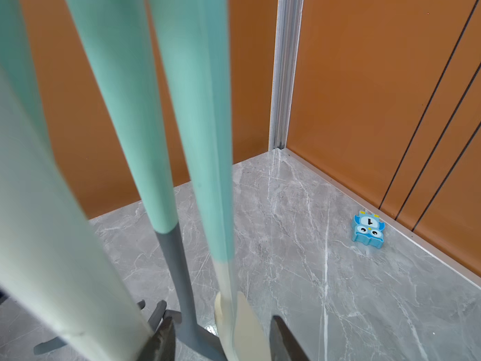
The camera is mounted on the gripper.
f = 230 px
How far in front of the end effector tip, along its axis, is the blue owl block at column 369, row 227? It's 31.4 centimetres.
Does the blue owl block at column 369, row 227 appear on the right-hand side relative to the gripper? yes
